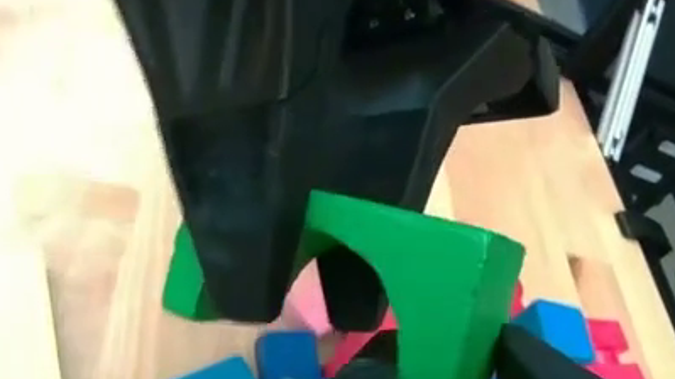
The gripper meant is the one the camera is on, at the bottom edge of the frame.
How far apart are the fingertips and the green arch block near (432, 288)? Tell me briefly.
Something like 3.0 cm.
